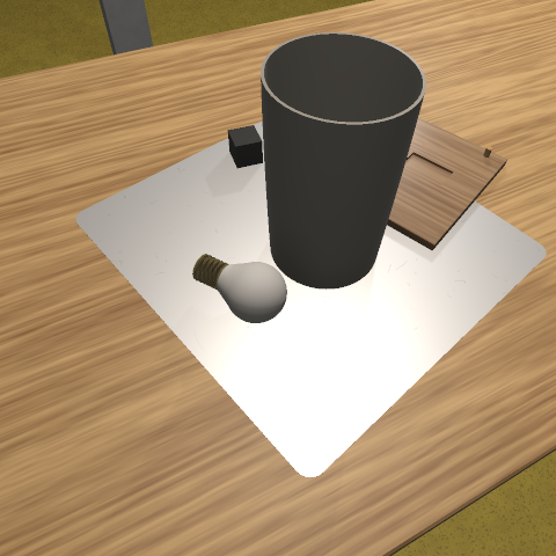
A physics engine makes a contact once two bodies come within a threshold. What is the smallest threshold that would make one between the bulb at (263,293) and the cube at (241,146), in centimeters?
15cm
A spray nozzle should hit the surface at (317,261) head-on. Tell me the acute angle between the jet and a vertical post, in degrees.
88°
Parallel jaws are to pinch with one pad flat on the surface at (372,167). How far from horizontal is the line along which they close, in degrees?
1°
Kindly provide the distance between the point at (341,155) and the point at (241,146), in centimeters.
23cm
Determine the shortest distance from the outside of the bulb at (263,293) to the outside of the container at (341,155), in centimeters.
2cm
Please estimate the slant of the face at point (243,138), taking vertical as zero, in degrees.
89°
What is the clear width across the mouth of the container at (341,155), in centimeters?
11cm
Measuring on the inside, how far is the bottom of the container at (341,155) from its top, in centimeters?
18cm
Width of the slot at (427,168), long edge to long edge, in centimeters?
3cm
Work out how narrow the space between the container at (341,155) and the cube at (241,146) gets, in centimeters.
9cm
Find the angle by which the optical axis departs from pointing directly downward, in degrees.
37°
